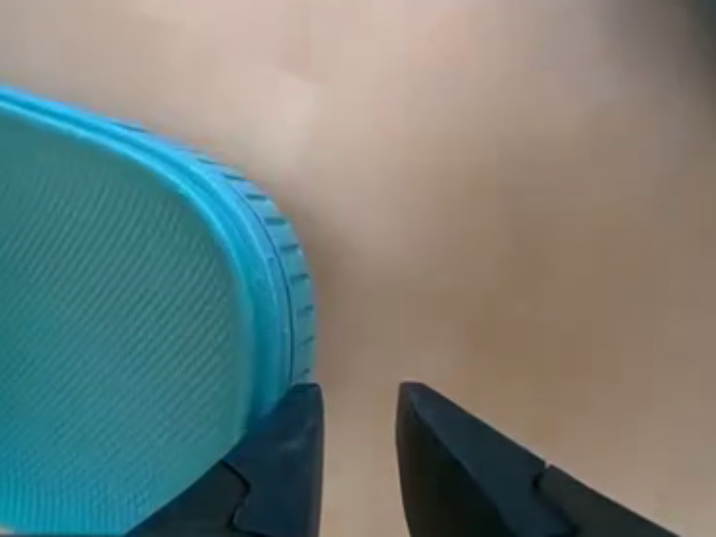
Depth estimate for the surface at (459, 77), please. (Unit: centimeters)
12.0 cm
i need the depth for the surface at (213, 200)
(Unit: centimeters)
11.1 cm
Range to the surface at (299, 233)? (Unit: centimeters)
12.6 cm
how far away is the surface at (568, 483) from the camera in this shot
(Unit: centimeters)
7.2 cm
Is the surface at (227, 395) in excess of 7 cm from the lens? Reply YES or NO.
YES
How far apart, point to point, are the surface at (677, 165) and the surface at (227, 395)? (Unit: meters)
0.089 m
